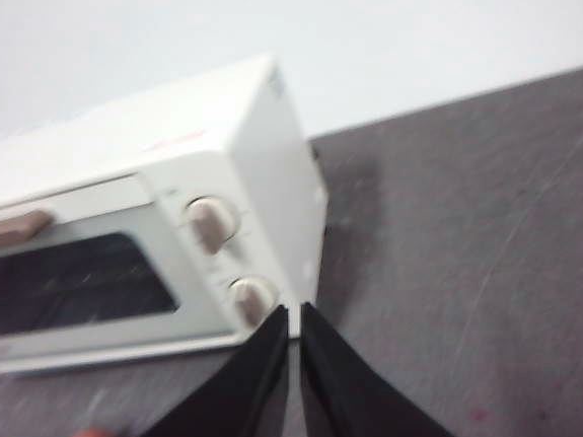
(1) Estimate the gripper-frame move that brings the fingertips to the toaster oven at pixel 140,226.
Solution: left 10.8 centimetres, down 5.8 centimetres, forward 19.5 centimetres
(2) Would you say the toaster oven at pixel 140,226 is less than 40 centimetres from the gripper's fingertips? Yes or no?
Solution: yes
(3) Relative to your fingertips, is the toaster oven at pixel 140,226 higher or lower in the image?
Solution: higher
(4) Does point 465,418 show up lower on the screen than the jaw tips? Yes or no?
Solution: yes
